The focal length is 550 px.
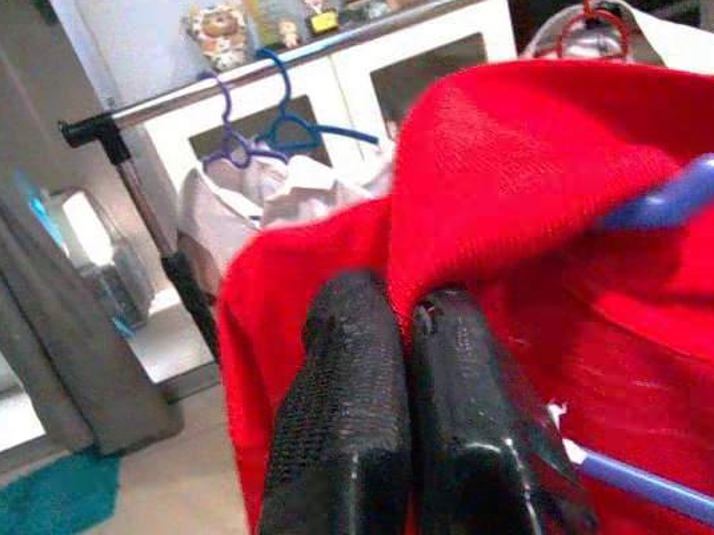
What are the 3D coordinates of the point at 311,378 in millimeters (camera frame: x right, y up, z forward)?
(-6, -14, 68)

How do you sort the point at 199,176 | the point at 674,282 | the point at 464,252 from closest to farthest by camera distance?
the point at 464,252, the point at 674,282, the point at 199,176

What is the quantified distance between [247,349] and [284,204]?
46.0 cm

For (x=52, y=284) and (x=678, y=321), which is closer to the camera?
(x=678, y=321)

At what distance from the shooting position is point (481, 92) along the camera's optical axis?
10.8 cm

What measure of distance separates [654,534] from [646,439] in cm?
1.8

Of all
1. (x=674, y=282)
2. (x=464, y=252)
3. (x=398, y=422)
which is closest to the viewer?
(x=398, y=422)

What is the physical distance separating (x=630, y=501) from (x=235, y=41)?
1.188 metres

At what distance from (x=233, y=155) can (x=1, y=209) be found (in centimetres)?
73.0

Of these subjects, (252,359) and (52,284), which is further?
(52,284)

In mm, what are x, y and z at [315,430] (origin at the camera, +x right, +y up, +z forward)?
(-5, -18, 61)

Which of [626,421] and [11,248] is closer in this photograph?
[626,421]

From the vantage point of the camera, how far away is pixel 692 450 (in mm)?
108

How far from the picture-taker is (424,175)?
0.309 ft

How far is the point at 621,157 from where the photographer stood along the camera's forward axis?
9.9 centimetres

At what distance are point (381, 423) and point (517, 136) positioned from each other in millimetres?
65

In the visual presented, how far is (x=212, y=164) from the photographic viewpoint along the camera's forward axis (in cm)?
62.2

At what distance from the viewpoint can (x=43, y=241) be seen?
1082mm

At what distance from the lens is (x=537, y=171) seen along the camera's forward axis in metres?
0.092

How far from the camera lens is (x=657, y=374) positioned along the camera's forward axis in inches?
4.29

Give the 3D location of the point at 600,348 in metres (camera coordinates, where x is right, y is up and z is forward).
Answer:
(0.050, -0.017, 0.113)

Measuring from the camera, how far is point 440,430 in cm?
6.2

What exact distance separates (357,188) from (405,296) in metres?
0.464
